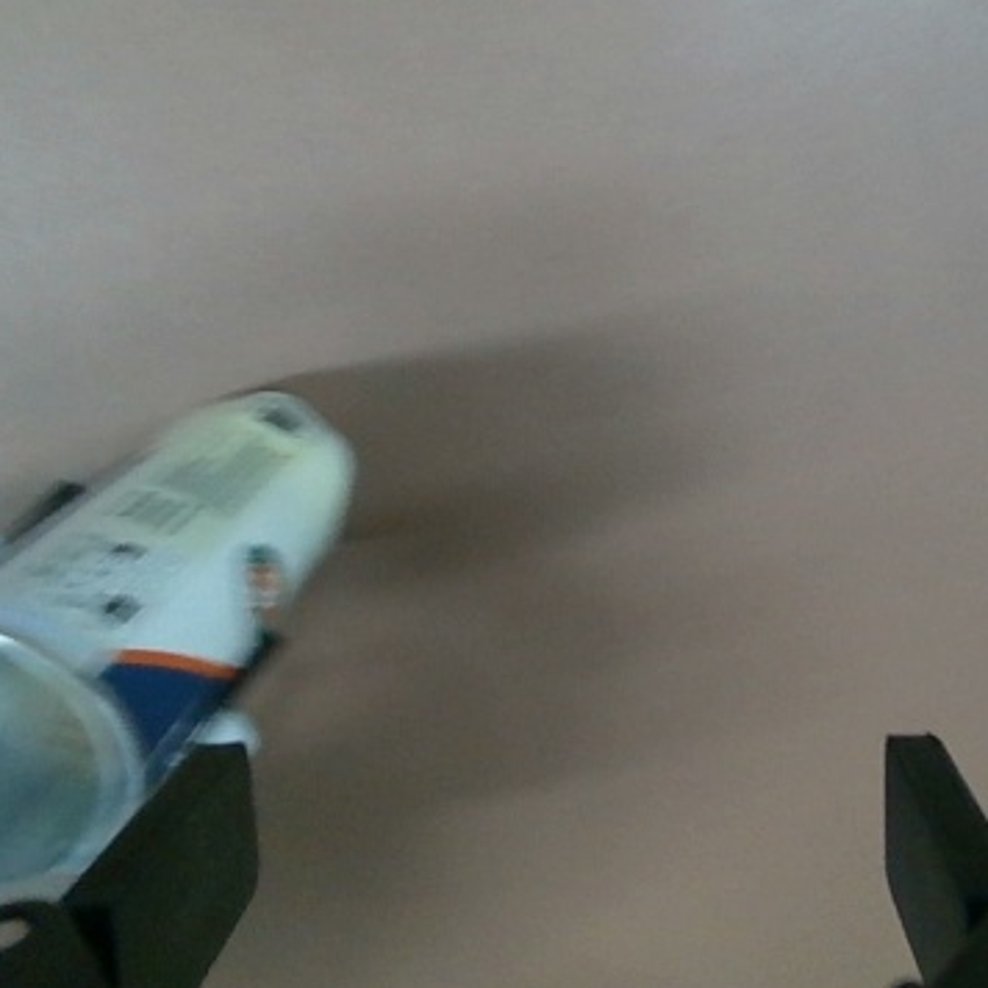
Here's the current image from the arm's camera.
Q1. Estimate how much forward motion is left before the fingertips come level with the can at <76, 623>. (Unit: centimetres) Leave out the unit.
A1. 8.5

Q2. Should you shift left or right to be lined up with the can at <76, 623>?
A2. left

